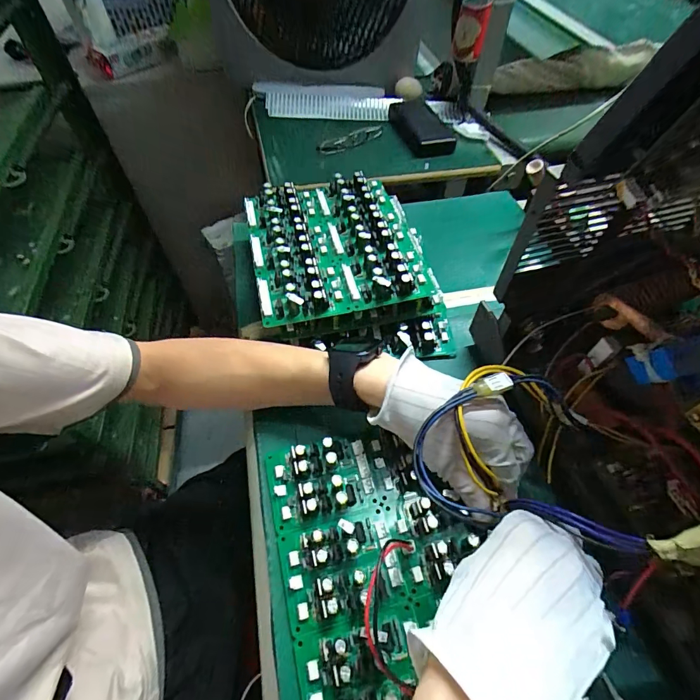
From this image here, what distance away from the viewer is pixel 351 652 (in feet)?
0.889

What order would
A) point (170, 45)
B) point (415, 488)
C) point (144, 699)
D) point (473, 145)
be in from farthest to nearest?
point (170, 45) > point (473, 145) > point (144, 699) > point (415, 488)

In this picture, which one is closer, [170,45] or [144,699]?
[144,699]

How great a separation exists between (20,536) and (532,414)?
0.449 metres

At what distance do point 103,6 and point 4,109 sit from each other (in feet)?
0.984

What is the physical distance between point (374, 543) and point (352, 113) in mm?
725

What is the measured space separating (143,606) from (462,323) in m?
0.464

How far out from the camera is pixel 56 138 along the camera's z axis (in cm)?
80.5

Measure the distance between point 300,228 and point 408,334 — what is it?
0.167 m

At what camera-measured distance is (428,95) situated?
804 mm

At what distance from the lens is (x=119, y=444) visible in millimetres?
840

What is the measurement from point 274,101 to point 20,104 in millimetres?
499

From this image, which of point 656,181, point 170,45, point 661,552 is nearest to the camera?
point 661,552

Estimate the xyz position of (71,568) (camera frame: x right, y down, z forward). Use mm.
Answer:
(-235, 184, 331)

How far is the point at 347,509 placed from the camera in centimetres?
32.7

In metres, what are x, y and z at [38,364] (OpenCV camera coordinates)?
(-0.233, 0.011, 0.294)

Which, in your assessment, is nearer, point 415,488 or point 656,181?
point 656,181

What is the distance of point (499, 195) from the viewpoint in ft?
1.848

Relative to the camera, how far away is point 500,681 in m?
0.175

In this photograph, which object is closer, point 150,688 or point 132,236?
point 150,688

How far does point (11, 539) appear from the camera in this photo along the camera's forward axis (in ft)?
0.959

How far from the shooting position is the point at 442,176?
659mm

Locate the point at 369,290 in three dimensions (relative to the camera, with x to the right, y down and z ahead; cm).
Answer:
(2.0, -6.0, 39.6)
